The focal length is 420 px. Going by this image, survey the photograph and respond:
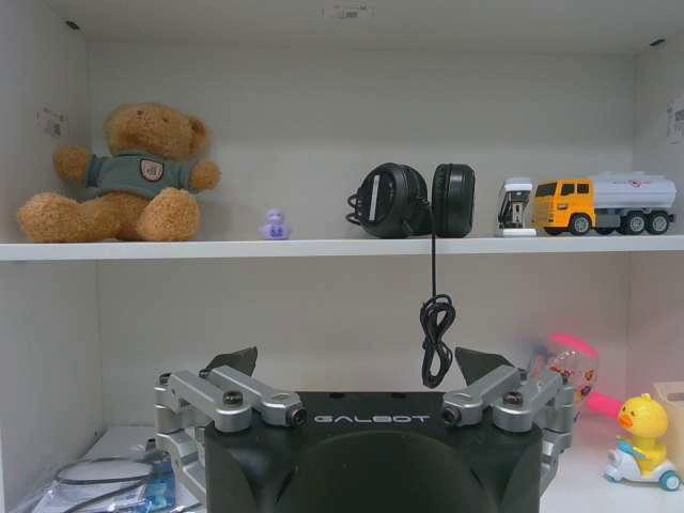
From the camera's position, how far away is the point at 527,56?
0.735 m

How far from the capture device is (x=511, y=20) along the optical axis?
24.43 inches

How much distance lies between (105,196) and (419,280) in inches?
20.21

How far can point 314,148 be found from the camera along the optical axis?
71.9cm

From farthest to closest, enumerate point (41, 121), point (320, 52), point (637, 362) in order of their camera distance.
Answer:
1. point (637, 362)
2. point (320, 52)
3. point (41, 121)

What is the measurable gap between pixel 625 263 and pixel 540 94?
1.157ft

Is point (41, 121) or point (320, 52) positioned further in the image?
point (320, 52)

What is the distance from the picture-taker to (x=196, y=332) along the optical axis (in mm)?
725

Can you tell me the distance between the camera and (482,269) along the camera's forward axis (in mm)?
757

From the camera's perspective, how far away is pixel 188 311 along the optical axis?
28.42 inches

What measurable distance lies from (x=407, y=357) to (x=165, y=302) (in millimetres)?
436

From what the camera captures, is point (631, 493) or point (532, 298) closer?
point (631, 493)

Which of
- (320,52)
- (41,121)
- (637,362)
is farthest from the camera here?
(637,362)

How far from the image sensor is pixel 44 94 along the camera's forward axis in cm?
56.5

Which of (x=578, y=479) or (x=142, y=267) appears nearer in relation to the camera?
(x=578, y=479)

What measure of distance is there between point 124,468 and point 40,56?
0.571 meters

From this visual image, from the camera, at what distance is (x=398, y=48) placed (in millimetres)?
708

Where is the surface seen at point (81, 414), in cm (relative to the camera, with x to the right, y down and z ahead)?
(-39.7, 24.0, 64.7)

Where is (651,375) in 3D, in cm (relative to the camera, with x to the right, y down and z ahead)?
(55.3, 20.4, 73.3)

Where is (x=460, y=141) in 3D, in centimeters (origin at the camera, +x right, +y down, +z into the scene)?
(21.7, -20.9, 73.7)

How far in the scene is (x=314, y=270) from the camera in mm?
733

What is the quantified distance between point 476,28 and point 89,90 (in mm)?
627

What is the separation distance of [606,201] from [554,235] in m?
0.088
